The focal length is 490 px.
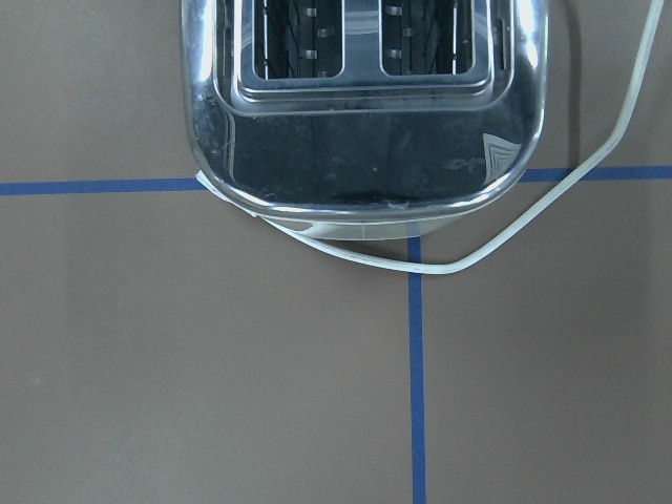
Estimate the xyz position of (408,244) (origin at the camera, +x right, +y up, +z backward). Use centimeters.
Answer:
(5.7, 0.8, -37.8)

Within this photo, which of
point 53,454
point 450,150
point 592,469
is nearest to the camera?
point 450,150

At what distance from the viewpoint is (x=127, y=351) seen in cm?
39.1

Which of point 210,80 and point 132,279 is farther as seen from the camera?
point 132,279

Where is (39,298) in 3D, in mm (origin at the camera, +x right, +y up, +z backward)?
(-242, -36, -397)

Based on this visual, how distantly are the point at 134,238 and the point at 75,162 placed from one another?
81 millimetres

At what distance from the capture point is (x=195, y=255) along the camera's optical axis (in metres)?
0.389

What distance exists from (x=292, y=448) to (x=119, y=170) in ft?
0.860

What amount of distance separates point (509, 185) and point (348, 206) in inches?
2.62

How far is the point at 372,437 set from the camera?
37.6 centimetres

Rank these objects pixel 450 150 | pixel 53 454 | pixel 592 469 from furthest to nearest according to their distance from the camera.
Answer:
pixel 53 454 → pixel 592 469 → pixel 450 150

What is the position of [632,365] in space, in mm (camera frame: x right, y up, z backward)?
(223, -84, -365)

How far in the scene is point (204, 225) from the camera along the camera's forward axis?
1.278 ft

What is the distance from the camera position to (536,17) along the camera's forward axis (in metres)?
0.198

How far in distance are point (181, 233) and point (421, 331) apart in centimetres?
20.5

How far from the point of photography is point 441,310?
0.375 m

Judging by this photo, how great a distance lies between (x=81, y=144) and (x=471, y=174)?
33.6 cm

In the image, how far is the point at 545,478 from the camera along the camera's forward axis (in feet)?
1.204

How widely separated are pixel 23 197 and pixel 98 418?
190 millimetres

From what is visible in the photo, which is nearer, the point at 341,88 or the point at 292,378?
the point at 341,88

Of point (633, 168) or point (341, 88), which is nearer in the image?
point (341, 88)

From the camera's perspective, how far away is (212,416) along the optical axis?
0.385 meters

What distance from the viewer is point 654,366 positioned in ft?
1.194
